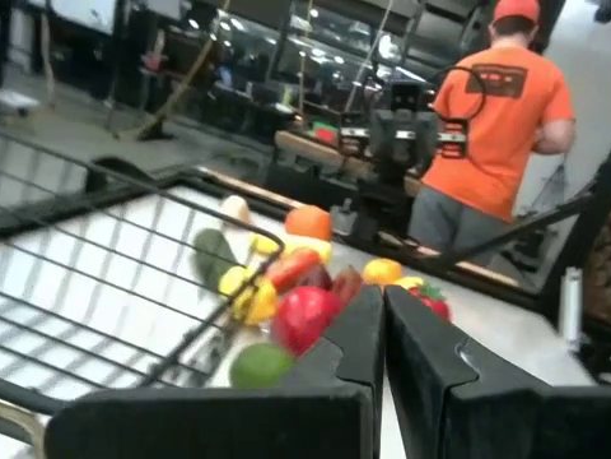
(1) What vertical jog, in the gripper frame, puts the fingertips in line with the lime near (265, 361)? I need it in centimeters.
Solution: For the arm to point straight at the lime near (265, 361), its up/down shift in the end effector's frame is 14.2cm down.
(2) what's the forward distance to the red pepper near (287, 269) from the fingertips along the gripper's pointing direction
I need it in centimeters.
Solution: Estimated 36.1cm.
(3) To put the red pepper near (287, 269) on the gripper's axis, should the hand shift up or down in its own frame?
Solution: In gripper coordinates, pointing straight at the red pepper near (287, 269) requires the gripper to move down.
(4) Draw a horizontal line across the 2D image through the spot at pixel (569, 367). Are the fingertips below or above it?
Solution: In the 2D image, the fingertips are above the spot at pixel (569, 367).
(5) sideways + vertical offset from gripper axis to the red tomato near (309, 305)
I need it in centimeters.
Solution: It's 4.2cm left and 13.4cm down in the gripper's frame.
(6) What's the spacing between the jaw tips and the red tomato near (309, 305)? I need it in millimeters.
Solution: Around 273mm, I'd say.
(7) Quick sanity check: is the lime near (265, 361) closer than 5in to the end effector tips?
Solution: nope
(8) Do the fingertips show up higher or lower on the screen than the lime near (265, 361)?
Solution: The fingertips are higher in the picture.
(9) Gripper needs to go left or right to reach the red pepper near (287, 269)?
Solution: That's left.
